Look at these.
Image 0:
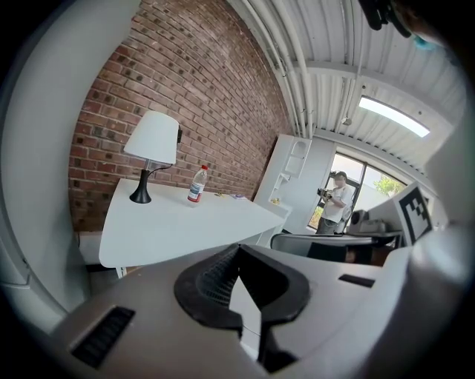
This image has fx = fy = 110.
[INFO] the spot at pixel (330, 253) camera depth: 7.3 centimeters
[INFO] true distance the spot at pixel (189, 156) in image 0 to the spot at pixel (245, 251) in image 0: 87.1 centimeters
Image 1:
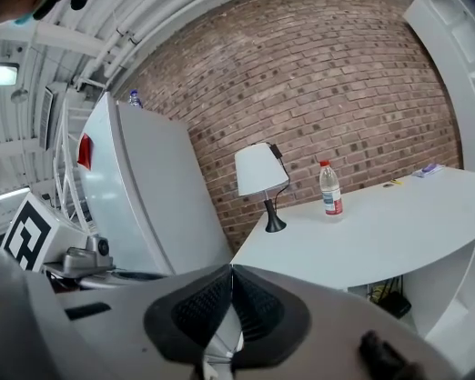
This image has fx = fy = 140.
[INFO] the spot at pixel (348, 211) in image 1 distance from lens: 47.2 centimeters
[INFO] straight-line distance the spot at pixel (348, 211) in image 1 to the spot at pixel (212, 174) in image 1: 81.9 centimeters
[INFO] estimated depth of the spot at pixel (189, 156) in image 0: 81.7 centimeters
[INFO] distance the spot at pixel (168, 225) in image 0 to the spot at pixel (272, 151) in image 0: 200.1 centimeters
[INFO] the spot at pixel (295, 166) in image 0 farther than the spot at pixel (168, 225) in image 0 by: 127.1 centimeters
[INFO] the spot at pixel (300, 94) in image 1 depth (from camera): 69.1 centimeters
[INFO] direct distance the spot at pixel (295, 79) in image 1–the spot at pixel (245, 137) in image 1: 48.7 centimeters
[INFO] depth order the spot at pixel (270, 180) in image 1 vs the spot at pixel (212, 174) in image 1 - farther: the spot at pixel (212, 174) in image 1
